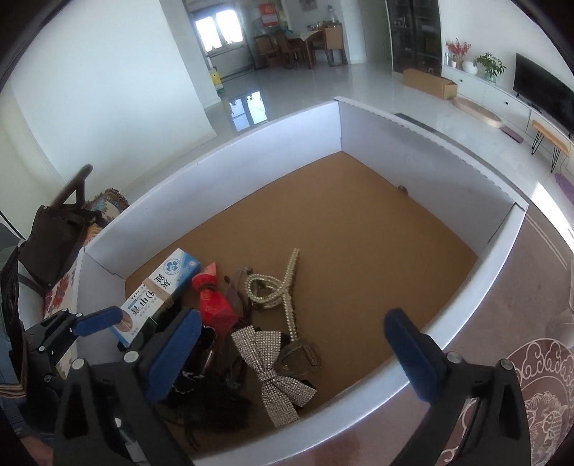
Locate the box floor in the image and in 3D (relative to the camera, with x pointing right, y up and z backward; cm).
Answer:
(359, 222), at (8.8, 3.0, -27.2)

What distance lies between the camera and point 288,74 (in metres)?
3.022

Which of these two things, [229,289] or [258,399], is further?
[229,289]

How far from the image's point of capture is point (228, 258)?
283 millimetres

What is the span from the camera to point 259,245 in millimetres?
284

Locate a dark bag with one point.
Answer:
(50,244)

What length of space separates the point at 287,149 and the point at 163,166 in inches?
70.80

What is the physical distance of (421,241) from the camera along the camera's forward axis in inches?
9.35

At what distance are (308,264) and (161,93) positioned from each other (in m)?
1.809

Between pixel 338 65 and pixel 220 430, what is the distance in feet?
14.860

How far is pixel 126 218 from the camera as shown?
244 millimetres

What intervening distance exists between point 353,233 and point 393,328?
18.4 centimetres

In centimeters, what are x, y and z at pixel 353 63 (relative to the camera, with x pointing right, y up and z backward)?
(115.0, 337.0, -291.2)

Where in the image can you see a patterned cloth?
(538, 394)

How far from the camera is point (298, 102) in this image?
2014 millimetres

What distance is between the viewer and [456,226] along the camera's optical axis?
22.3 cm

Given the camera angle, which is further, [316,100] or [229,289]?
[316,100]

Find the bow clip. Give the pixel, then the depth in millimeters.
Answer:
(272, 375), 146 millimeters

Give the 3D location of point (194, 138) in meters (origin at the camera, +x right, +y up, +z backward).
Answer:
(-0.840, 0.942, -1.628)

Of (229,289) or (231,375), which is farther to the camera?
(229,289)

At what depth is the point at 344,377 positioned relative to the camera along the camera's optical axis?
177 mm
